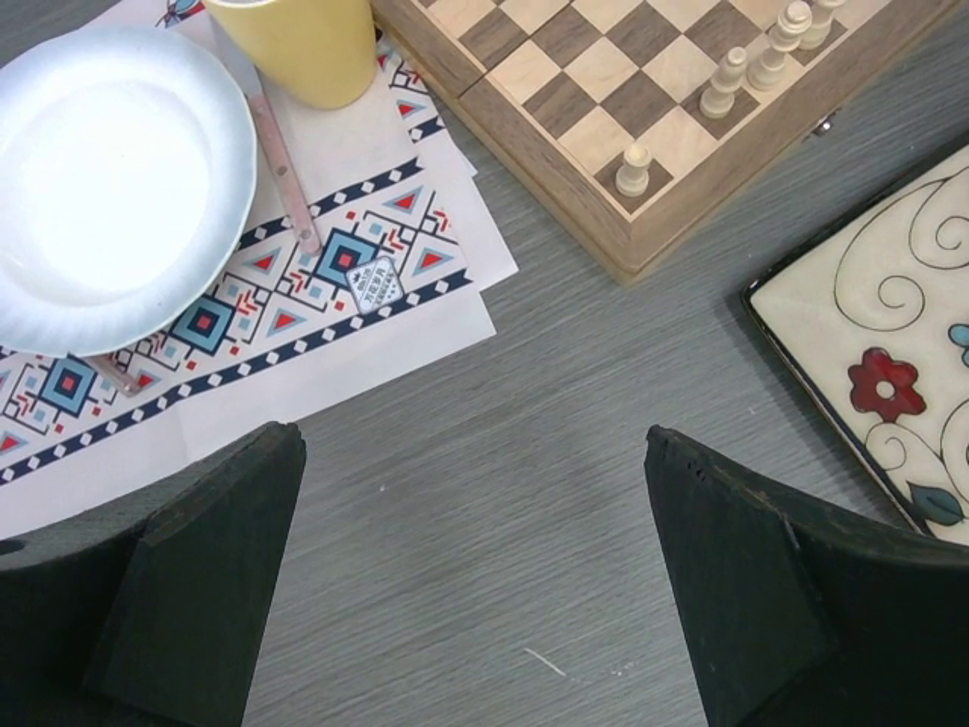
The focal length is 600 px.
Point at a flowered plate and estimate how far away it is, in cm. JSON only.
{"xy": [863, 311], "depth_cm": 30.1}
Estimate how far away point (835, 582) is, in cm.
7.2
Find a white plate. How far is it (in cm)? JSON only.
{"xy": [129, 135], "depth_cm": 37.3}
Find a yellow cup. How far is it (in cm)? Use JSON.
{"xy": [314, 46], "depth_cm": 30.9}
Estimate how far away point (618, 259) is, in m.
0.311
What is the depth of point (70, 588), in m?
0.065
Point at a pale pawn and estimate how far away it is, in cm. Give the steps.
Location: (718, 97)
Edge pixels: (709, 117), (743, 48)
Size in the image = sqrt((743 - 709)**2 + (117 - 48)**2) = 77 px
True size ~ 4.0 cm
Distance = focal length * true size / size in the image = 600 * 4.0 / 77 = 31.2 cm
